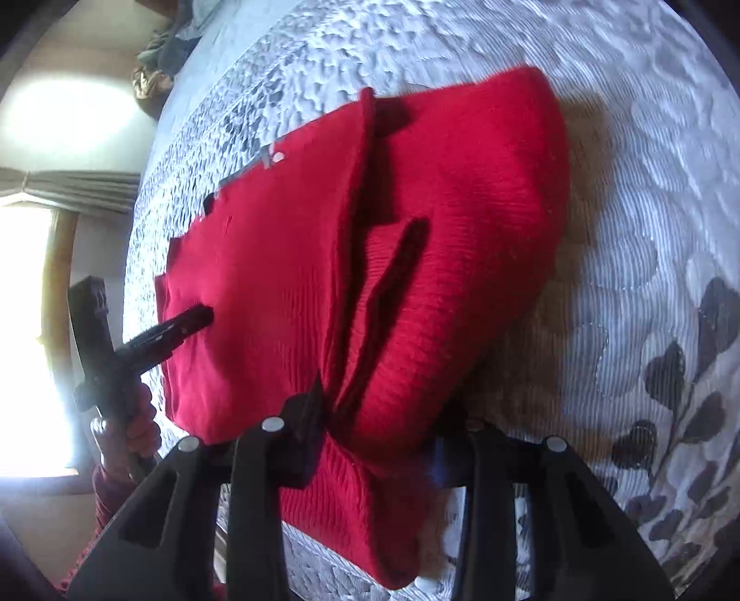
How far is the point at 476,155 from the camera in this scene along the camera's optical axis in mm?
79

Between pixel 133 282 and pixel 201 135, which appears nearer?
pixel 201 135

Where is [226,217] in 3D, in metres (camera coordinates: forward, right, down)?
(0.244, -0.142, -0.085)

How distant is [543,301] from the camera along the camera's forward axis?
8.1cm

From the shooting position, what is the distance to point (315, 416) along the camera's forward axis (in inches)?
3.32

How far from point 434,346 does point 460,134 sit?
0.240 ft

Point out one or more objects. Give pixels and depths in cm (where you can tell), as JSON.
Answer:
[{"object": "curtain", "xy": [70, 190]}, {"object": "bright window", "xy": [28, 324]}, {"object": "sweater", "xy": [278, 254], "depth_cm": 17.5}]

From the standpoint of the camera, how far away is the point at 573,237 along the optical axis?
7.4 cm

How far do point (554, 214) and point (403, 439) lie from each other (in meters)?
0.082

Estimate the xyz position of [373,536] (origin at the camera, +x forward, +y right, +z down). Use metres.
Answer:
(0.097, 0.001, 0.106)

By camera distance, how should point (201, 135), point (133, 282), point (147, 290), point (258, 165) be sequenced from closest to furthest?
point (258, 165) → point (201, 135) → point (147, 290) → point (133, 282)

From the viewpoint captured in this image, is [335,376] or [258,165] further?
[258,165]

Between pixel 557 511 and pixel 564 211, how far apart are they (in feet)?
0.273

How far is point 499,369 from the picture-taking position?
0.294 feet

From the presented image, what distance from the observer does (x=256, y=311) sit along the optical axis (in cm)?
18.8

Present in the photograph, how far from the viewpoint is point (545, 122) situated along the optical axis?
6.3cm

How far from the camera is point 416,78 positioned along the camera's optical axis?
0.119 m

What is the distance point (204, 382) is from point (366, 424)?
0.242 m
